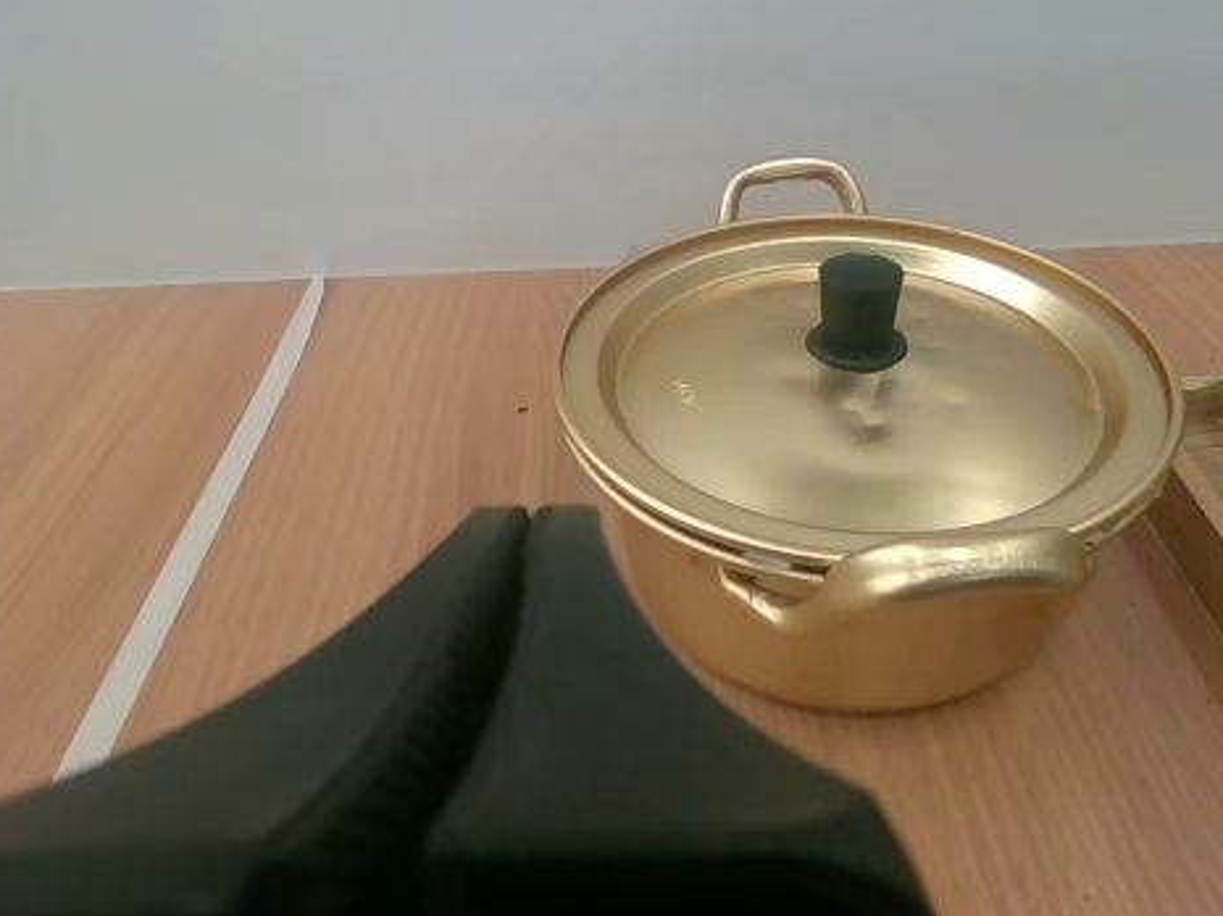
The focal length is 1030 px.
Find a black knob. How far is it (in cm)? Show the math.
Position in the image: (858, 340)
Opposite edges: (856, 254), (856, 372)
Size in pixels = 372 - 254 = 118 px
Real size ≈ 3.2 cm
Distance = focal length * real size / size in pixels = 1030 * 3.2 / 118 = 27.9 cm
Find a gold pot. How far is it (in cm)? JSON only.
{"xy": [869, 432], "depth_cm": 26.0}
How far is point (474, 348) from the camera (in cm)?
44.3
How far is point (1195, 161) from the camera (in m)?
0.483
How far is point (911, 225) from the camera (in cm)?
35.3
